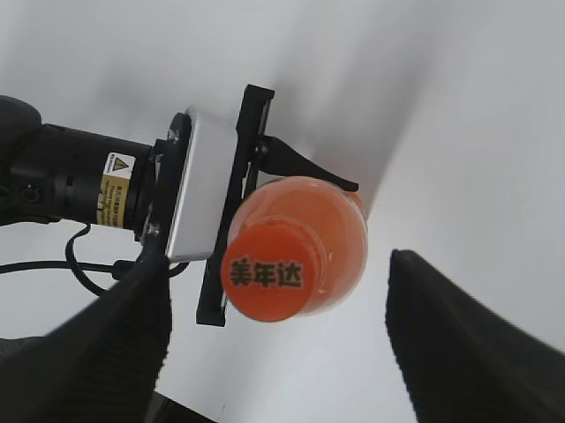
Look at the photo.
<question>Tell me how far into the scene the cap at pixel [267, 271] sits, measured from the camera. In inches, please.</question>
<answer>5.0 inches</answer>
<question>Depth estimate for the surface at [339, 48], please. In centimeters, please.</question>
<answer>35.9 centimeters</answer>
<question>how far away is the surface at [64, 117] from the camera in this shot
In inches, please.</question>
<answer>16.2 inches</answer>
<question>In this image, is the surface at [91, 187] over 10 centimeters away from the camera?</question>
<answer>yep</answer>
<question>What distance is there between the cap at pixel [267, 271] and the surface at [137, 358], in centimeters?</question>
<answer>4.4 centimeters</answer>
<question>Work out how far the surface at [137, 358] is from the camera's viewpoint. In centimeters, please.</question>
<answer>9.5 centimeters</answer>
